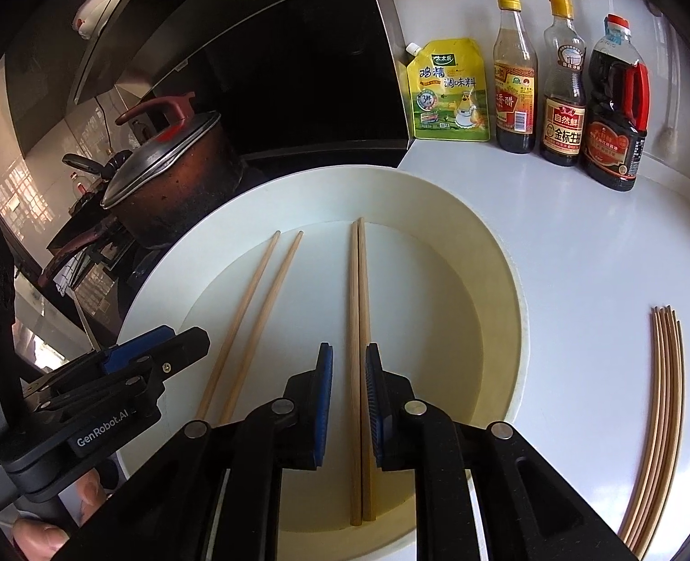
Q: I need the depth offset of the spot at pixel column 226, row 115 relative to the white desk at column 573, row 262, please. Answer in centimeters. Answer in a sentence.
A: Along the optical axis, the spot at pixel column 226, row 115 lies beyond the white desk at column 573, row 262 by 29.3 centimeters.
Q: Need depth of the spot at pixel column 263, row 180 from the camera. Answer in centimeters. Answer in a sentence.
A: In this image, the depth of the spot at pixel column 263, row 180 is roughly 34.6 centimeters.
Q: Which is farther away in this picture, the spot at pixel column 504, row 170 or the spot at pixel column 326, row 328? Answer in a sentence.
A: Of the spot at pixel column 504, row 170 and the spot at pixel column 326, row 328, the one with the larger depth is the spot at pixel column 504, row 170.
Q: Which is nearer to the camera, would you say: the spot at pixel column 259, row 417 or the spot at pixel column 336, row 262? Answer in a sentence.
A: Looking at the spot at pixel column 259, row 417 and the spot at pixel column 336, row 262, what sits nearer the lens is the spot at pixel column 259, row 417.
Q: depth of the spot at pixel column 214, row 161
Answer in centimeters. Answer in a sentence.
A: The camera is separated from the spot at pixel column 214, row 161 by 27.3 centimeters.
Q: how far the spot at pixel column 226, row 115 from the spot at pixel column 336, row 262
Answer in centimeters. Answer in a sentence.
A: The real-world distance between the spot at pixel column 226, row 115 and the spot at pixel column 336, row 262 is approximately 49.7 centimeters.
